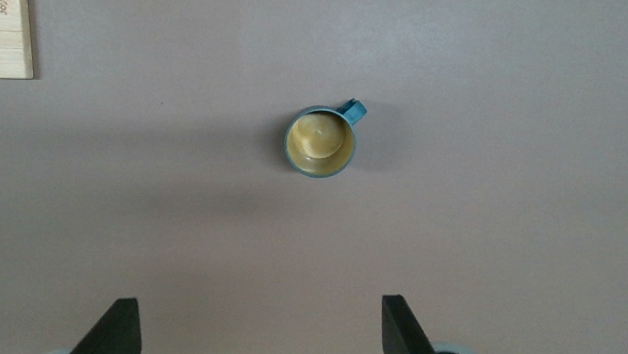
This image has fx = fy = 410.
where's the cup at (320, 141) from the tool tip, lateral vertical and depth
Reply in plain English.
To bring the fingertips to the cup at (320, 141), the gripper must move 57 millimetres to the right, 26 millimetres up and 410 millimetres forward.

